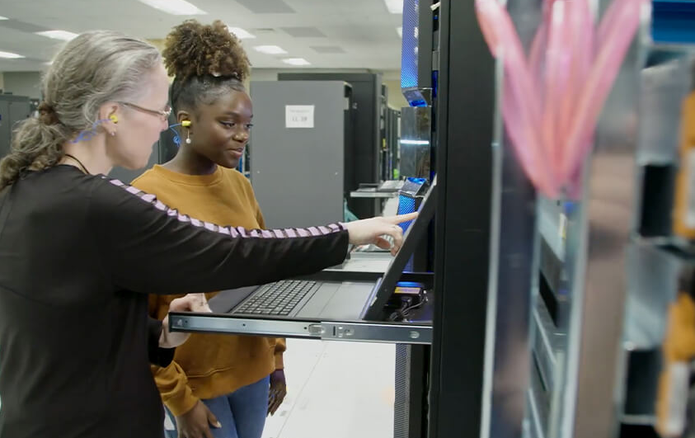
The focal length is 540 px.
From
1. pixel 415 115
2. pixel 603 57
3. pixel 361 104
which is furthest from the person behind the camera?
pixel 361 104

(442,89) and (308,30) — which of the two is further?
(308,30)

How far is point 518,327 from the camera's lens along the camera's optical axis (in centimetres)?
50

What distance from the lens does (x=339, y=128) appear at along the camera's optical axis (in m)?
4.31

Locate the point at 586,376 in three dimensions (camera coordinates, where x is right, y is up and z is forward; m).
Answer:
(0.18, -0.12, 0.41)

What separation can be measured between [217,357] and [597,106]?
103cm

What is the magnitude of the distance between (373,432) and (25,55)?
13601 millimetres

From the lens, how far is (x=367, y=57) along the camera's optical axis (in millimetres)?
12607

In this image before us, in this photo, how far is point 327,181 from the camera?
4394 millimetres

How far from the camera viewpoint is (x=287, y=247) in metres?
0.91

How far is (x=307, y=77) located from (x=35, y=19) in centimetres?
599

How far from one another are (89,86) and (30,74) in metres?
17.4

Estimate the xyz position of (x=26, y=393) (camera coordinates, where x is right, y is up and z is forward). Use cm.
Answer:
(-51, -28, 86)

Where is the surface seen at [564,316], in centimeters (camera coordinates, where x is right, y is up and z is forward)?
(18, -8, 45)

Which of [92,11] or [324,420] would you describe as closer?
[324,420]

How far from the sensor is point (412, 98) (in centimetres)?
107

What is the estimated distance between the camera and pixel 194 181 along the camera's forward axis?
1288 millimetres

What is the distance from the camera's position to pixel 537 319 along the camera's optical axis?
0.50m

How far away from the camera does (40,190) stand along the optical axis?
831 millimetres

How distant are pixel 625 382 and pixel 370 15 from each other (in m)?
8.40

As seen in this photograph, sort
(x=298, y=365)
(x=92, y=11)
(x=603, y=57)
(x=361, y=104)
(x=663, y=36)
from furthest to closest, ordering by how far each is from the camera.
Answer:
(x=92, y=11) → (x=361, y=104) → (x=298, y=365) → (x=663, y=36) → (x=603, y=57)

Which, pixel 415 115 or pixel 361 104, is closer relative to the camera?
pixel 415 115

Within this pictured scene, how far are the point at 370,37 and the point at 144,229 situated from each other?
9.82 meters
